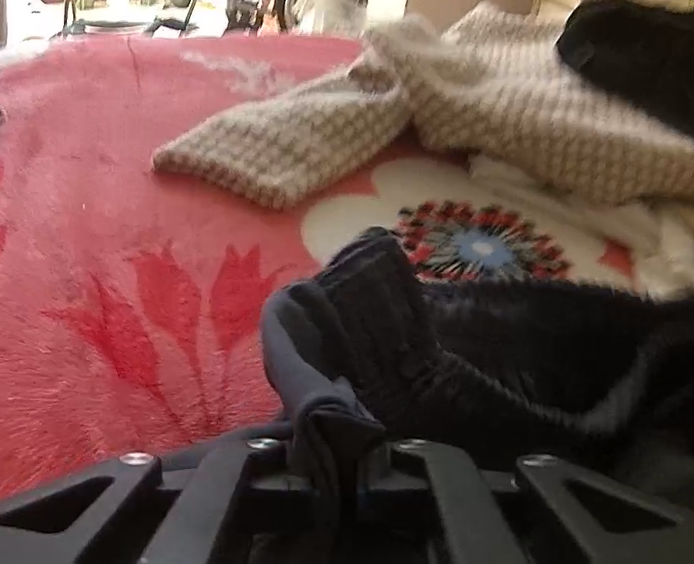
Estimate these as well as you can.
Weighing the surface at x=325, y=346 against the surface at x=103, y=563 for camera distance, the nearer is the surface at x=103, y=563.
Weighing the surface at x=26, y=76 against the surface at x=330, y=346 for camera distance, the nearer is the surface at x=330, y=346.
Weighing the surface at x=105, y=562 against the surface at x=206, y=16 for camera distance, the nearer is the surface at x=105, y=562.
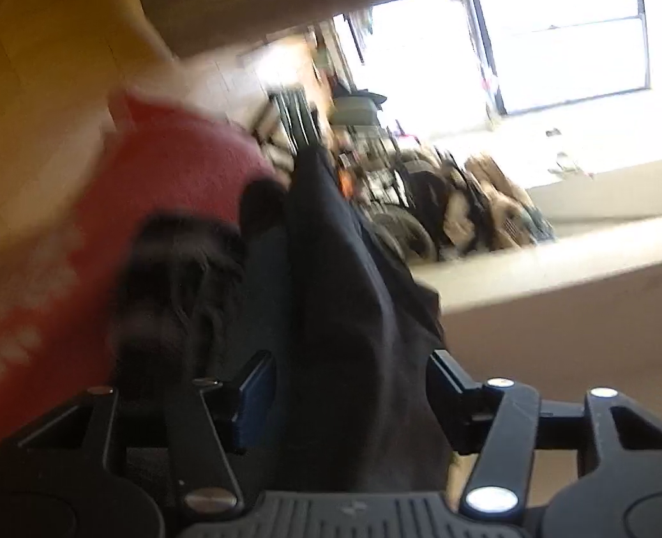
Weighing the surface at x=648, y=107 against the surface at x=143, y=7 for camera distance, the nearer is the surface at x=143, y=7.
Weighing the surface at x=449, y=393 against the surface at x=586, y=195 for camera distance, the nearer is the surface at x=449, y=393.
